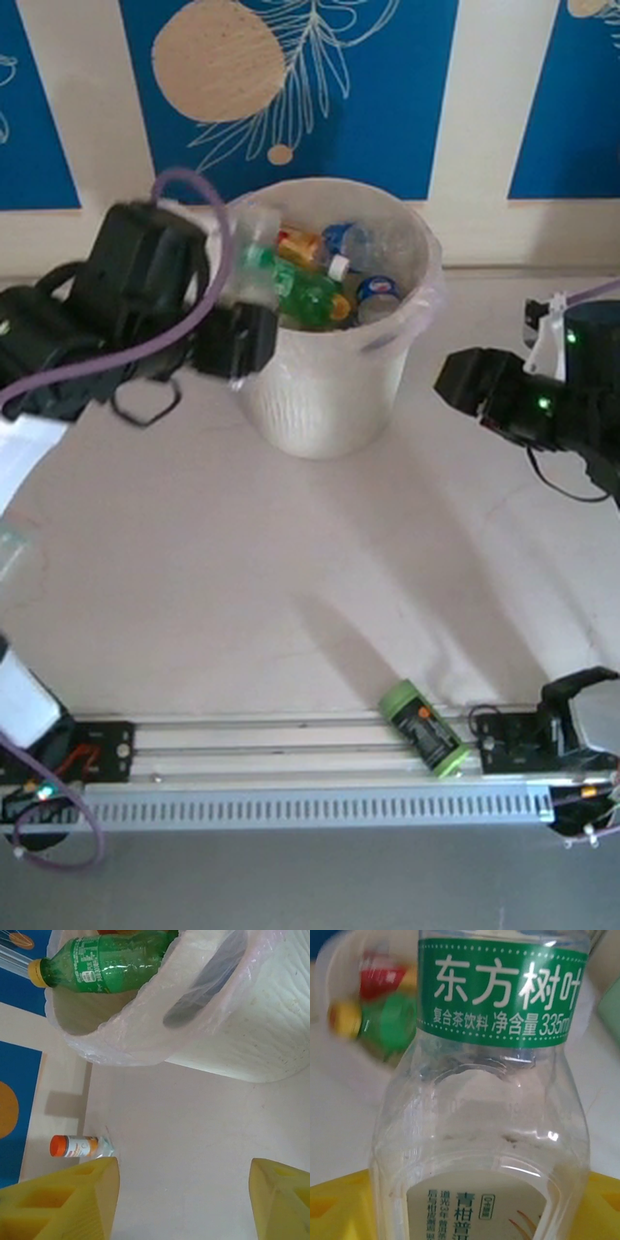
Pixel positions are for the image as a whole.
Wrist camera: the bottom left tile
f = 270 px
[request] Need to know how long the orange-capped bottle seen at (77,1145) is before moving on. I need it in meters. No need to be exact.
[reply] roughly 0.15 metres
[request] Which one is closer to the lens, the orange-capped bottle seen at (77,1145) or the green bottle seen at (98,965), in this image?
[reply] the green bottle
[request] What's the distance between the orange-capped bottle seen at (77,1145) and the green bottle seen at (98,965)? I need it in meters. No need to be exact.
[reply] roughly 0.53 metres
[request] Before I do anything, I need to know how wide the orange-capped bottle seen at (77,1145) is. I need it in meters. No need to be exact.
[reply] roughly 0.05 metres
